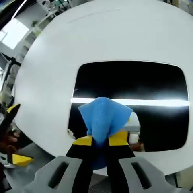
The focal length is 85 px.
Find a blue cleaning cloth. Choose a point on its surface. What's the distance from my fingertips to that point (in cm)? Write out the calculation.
Where the fingertips would meet: at (103, 133), depth ~ 12.8 cm
Blue cleaning cloth: at (104, 116), depth ~ 10.0 cm
Forward = object depth - fingertip depth = 10.0 - 12.8 = -2.8 cm
Right of the fingertips ~ -0.1 cm
Down from the fingertips ~ -3.3 cm
Total distance = sqrt(forward**2 + right**2 + down**2) = sqrt((-2.8)**2 + (-0.1)**2 + (-3.3)**2) = 4.3 cm
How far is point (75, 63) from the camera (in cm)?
19.2
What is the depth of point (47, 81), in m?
0.22
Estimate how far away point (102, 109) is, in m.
0.10
